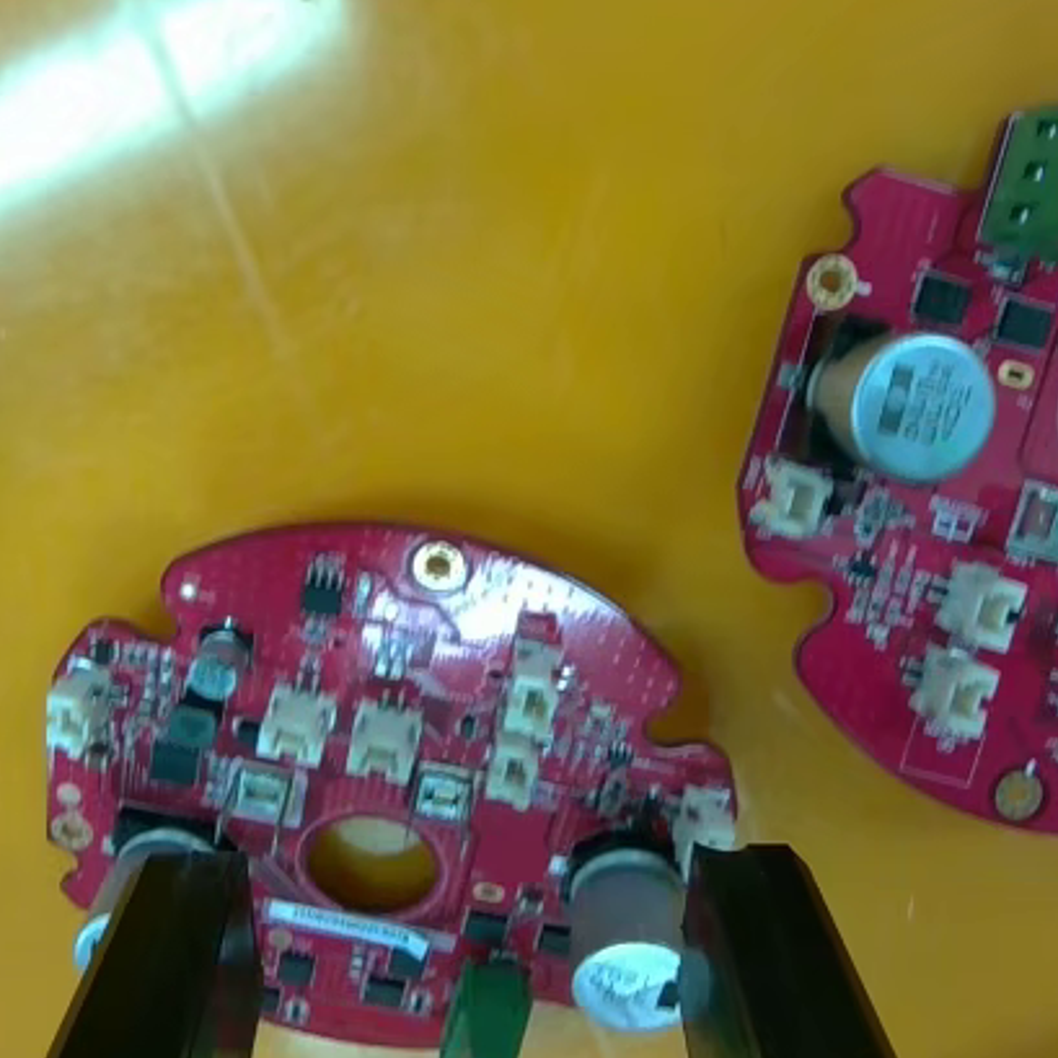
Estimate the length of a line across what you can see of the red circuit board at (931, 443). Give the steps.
Actual span ~ 7.5 cm
Edge pixels: (931, 184), (931, 795)
Span in the image = 795 - 184 = 611 px
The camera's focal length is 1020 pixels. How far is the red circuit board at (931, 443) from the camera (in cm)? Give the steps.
Distance from the camera = focal length * actual span / span in the image = 1020 * 7.5 / 611 = 12.5 cm
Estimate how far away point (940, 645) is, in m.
0.125
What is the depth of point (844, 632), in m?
0.125
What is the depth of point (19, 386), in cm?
13.3
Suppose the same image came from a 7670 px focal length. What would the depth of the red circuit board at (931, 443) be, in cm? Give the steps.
Distance from the camera = focal length * actual span / span in the image = 7670 * 7.5 / 611 = 94.1 cm
